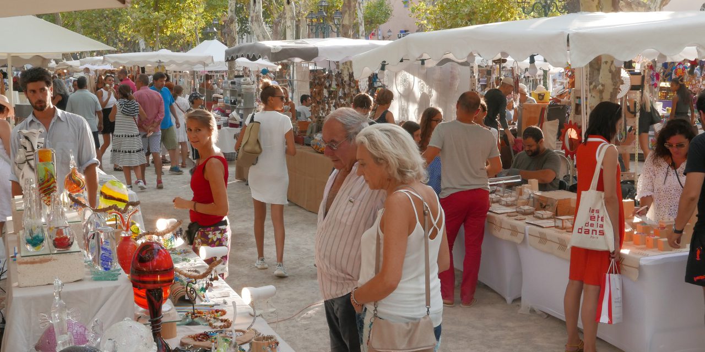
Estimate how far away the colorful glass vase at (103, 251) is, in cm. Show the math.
Edges: (100, 227), (106, 271)
Real span ≈ 16.8 cm
Span in the image = sqrt((106 - 100)^2 + (271 - 227)^2) = 44 px
Focal length ≈ 650 px
Distance from the camera = focal length * real span / span in the image = 650 * 16.8 / 44 = 248.2 cm
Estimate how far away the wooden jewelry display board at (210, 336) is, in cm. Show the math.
Edges: (179, 343), (256, 335)
Real span ≈ 26.8 cm
Span in the image = sqrt((256 - 179)^2 + (343 - 335)^2) = 77 px
Distance from the camera = focal length * real span / span in the image = 650 * 26.8 / 77 = 226.2 cm
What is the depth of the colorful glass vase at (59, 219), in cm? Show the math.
Edges: (51, 195), (70, 249)
Real span ≈ 21.1 cm
Span in the image = sqrt((70 - 51)^2 + (249 - 195)^2) = 57 px
Distance from the camera = focal length * real span / span in the image = 650 * 21.1 / 57 = 240.6 cm
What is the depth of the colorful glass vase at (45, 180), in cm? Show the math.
Edges: (44, 148), (48, 205)
Real span ≈ 24.0 cm
Span in the image = sqrt((48 - 44)^2 + (205 - 148)^2) = 57 px
Distance from the camera = focal length * real span / span in the image = 650 * 24.0 / 57 = 273.7 cm
